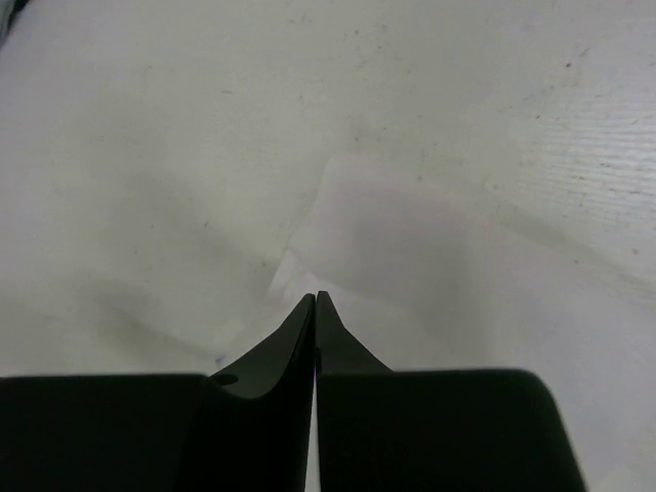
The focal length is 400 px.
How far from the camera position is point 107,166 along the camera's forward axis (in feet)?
1.040

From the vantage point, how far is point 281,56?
0.754 feet

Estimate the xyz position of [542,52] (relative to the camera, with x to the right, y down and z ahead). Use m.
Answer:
(0.090, -0.083, 0.168)

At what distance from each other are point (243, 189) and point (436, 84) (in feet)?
0.419

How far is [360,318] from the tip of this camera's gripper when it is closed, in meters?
0.076

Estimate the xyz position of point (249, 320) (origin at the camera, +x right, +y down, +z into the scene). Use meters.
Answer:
(-0.051, 0.045, 0.259)

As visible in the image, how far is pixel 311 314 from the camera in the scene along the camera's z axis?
121 mm

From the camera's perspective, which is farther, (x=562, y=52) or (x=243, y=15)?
(x=243, y=15)

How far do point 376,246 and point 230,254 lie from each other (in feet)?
0.337

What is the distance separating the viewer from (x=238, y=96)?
0.248 metres

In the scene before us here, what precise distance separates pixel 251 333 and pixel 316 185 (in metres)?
0.105

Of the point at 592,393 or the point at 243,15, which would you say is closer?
the point at 592,393

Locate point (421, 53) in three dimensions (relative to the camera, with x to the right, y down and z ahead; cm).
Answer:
(4.4, -9.4, 19.2)

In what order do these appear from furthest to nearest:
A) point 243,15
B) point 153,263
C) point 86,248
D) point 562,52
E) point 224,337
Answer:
point 86,248 → point 153,263 → point 224,337 → point 243,15 → point 562,52

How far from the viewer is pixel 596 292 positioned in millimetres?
166

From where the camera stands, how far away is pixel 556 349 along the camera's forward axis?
0.175 m

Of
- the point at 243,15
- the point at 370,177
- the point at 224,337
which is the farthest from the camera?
the point at 224,337

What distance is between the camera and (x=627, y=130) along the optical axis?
157 mm

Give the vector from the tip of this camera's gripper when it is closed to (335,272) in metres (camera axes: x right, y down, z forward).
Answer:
(0.008, -0.007, 0.076)

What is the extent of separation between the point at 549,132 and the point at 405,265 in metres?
0.087

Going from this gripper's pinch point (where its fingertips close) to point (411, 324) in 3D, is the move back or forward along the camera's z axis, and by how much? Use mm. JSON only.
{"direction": "forward", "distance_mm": 57}

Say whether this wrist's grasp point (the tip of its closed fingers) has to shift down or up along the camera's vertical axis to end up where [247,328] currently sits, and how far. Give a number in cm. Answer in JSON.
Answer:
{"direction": "down", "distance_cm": 3.2}

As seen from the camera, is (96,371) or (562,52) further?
(96,371)

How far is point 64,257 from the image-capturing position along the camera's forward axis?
0.359 meters

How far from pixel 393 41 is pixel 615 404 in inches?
7.56

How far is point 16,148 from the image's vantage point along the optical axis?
0.383 metres
